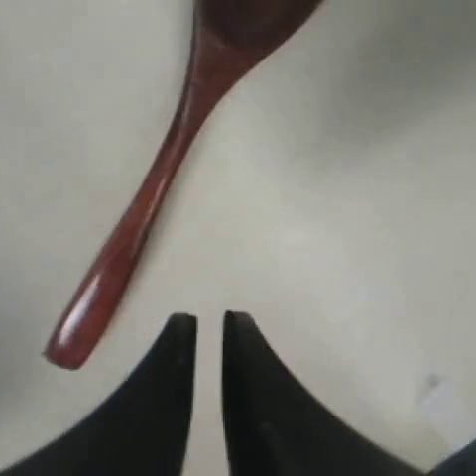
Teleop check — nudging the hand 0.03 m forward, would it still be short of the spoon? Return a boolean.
true
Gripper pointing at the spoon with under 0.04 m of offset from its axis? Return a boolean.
false
